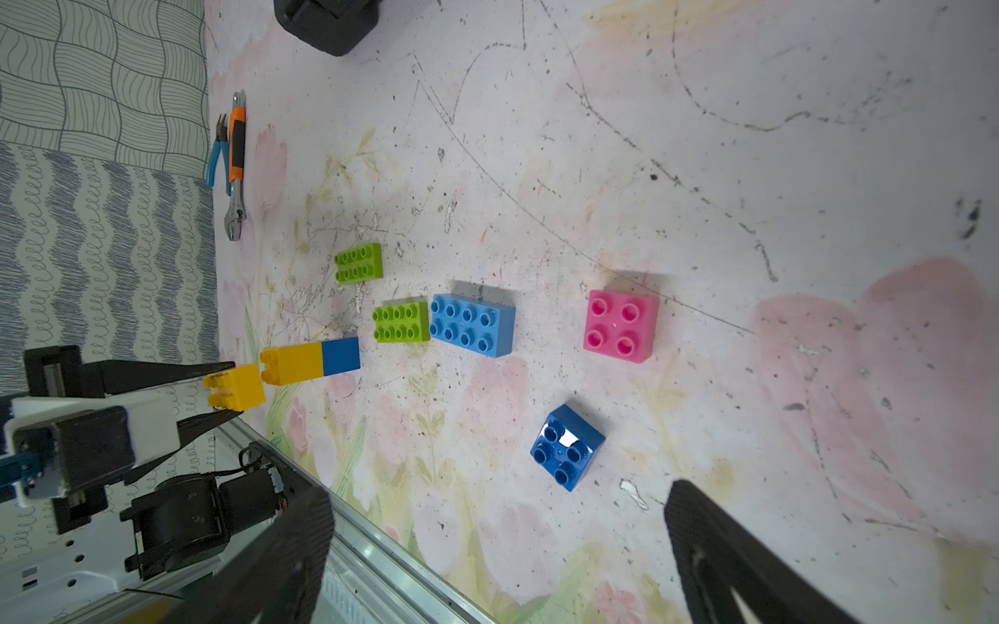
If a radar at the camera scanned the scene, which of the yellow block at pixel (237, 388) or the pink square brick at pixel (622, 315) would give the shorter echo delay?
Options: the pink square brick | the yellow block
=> the pink square brick
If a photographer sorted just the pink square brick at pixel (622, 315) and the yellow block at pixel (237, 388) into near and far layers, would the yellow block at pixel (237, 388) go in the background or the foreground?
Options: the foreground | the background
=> the background
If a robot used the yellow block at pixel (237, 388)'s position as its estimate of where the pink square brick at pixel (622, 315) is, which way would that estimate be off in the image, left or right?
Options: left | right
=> left
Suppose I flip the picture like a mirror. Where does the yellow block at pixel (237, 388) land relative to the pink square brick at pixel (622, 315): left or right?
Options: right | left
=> right
